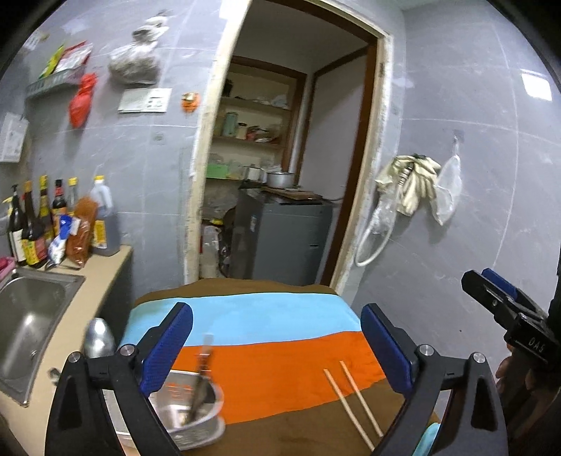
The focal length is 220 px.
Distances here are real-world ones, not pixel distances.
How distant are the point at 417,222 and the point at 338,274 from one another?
0.477 m

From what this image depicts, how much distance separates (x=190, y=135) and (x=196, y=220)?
296 mm

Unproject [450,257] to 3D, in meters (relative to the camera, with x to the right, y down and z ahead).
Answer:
(0.643, 0.050, 0.608)

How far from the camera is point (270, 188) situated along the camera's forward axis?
1.469 metres

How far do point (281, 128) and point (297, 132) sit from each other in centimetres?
19.5

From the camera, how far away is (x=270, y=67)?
5.003 feet

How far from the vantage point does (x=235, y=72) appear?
1562 mm

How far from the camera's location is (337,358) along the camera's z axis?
0.381m

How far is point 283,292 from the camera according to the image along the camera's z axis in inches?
21.88

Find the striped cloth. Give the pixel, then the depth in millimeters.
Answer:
[267, 316], 460 millimeters

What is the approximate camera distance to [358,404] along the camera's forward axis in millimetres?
271

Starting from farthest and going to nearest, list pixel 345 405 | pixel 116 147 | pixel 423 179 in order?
pixel 423 179 → pixel 116 147 → pixel 345 405

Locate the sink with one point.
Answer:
(32, 316)

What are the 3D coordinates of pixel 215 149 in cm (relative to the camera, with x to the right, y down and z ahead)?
(-58.0, -88.4, 183.1)

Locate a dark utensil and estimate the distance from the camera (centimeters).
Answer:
(202, 382), 16.4 centimeters

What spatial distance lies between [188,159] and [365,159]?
2.480 feet

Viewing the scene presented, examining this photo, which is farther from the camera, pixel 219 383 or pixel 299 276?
pixel 299 276

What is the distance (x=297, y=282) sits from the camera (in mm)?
1473

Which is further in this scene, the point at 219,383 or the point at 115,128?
the point at 115,128

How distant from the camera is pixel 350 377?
33.2 centimetres

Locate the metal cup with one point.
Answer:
[191, 409]
